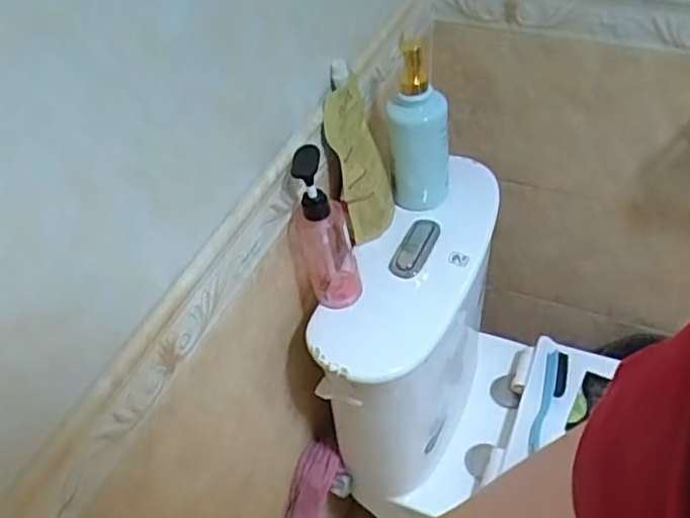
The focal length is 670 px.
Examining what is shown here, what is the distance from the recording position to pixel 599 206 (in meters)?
1.069

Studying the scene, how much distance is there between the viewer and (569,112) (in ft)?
3.043

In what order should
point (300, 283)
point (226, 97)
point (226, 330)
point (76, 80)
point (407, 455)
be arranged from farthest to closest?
point (407, 455) > point (300, 283) > point (226, 330) > point (226, 97) > point (76, 80)

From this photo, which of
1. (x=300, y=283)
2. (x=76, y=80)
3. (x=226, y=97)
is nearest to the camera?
(x=76, y=80)

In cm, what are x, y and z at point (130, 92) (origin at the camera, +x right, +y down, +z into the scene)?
(-14.8, -11.4, 45.9)

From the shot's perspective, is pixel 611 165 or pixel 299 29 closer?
pixel 299 29

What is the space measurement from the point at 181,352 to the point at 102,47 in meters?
0.294

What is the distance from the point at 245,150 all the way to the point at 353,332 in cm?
38.0

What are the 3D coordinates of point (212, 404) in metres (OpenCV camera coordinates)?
(-0.139, 0.153, 0.702)

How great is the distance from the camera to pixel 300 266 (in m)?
0.790

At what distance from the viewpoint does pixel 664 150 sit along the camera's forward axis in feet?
3.670

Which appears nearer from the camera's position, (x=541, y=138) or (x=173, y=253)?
(x=173, y=253)

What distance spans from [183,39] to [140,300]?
0.210 metres

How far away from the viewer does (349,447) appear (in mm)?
1001

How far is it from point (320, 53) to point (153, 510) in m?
0.486

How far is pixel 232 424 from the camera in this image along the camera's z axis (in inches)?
30.28

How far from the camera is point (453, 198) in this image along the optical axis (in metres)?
0.883

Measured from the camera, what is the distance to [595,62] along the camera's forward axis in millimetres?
773

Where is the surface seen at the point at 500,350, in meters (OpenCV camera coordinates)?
(0.268, 0.158, 1.152)

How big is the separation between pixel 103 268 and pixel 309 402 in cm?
50.0

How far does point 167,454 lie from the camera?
648 millimetres

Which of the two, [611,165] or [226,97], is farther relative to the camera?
[611,165]

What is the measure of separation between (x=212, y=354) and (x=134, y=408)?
0.122 m
